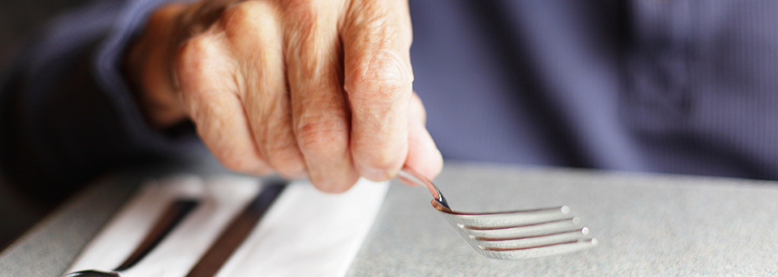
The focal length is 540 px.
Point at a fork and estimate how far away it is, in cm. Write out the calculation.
Pixel: (512, 227)
Edge pixels: (398, 177), (593, 246)
Size in pixels = sqrt((593 - 398)^2 + (246 - 177)^2) = 207 px
Actual size ≈ 7.2 cm
Depth = focal length * actual size / size in pixels = 540 * 7.2 / 207 = 18.8 cm
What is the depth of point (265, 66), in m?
0.207
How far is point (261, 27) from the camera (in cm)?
20.7
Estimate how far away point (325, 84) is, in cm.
19.9
